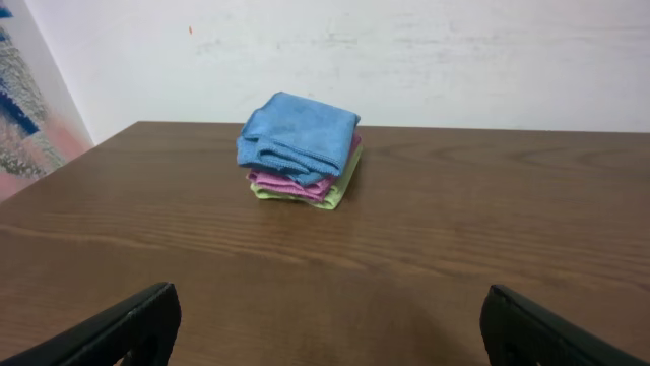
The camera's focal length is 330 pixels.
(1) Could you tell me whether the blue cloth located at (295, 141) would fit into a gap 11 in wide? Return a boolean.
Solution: true
